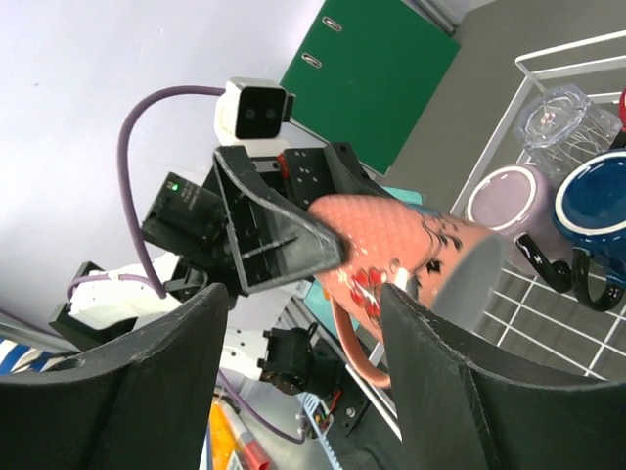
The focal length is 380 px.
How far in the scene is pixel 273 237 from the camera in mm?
246

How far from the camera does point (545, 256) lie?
1.136 ft

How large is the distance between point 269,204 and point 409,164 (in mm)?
591

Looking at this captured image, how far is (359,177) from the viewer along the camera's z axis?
294 millimetres

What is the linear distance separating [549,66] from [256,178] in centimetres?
54.0

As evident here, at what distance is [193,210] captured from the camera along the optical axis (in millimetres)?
321

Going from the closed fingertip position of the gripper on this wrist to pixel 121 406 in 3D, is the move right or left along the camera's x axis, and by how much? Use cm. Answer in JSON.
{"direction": "left", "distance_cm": 2.9}

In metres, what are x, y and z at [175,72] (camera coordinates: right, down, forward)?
(-0.269, -0.323, 0.744)

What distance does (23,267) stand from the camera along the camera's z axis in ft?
2.451

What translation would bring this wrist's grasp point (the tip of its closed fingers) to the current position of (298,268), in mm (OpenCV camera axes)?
(-5, -2, 79)

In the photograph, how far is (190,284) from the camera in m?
0.387

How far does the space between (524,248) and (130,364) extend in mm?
344

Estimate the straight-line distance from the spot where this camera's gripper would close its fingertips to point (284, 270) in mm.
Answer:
93

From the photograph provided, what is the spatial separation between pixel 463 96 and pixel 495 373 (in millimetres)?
751

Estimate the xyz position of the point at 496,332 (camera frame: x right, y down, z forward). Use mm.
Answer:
(215, 110, 446)

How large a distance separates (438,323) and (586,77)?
22.26 inches

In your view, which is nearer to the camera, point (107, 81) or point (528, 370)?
point (528, 370)

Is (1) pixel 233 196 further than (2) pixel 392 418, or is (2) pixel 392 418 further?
(2) pixel 392 418

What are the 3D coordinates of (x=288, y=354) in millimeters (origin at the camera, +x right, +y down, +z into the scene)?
(-37, 176, 577)

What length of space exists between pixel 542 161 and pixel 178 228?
344 millimetres

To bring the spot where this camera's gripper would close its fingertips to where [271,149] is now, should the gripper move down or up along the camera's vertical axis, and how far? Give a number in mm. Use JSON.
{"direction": "up", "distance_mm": 91}

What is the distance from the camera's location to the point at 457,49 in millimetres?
797

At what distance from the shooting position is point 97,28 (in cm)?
68.8

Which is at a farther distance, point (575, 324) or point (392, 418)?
point (392, 418)

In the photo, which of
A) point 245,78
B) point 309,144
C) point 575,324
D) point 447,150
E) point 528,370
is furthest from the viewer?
point 309,144

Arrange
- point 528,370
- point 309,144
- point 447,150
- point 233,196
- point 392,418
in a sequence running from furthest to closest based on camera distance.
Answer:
point 309,144 > point 447,150 > point 392,418 > point 233,196 > point 528,370

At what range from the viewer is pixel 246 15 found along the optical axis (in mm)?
757
